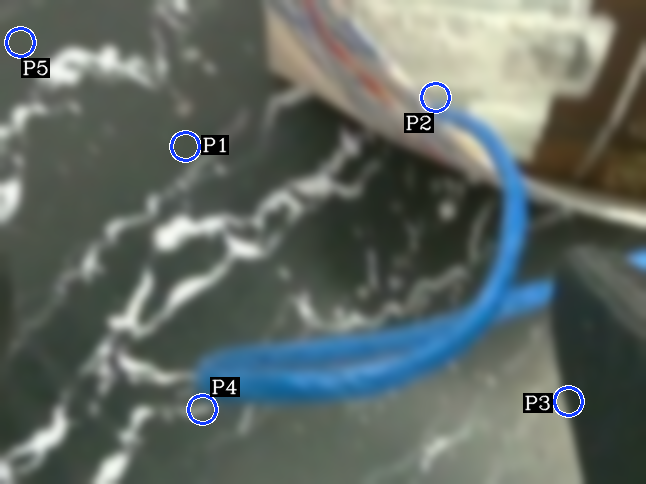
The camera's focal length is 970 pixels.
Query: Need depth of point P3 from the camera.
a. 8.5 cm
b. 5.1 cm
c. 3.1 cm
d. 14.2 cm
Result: d. 14.2 cm
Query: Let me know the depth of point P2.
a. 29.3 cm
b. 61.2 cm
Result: a. 29.3 cm
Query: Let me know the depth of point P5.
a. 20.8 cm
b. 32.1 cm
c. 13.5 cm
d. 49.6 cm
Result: d. 49.6 cm
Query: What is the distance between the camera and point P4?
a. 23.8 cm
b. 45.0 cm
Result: b. 45.0 cm
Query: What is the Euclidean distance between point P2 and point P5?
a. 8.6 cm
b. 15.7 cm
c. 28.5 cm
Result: c. 28.5 cm
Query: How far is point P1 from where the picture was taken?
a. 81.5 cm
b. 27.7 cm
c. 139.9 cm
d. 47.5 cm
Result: d. 47.5 cm
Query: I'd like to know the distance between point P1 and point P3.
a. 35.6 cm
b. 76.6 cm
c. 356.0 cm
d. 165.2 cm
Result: a. 35.6 cm
